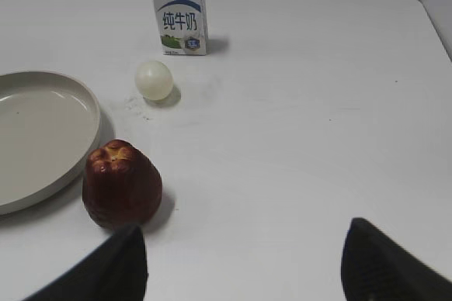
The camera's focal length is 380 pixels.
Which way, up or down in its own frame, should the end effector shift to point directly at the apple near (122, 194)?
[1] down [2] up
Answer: 1
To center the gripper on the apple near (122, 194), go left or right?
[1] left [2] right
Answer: 1
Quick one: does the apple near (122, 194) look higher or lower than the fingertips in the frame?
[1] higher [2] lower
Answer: 1
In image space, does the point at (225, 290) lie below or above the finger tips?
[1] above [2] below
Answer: 2
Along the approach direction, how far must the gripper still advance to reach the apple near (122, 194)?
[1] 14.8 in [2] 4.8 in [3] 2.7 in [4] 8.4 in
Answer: 4
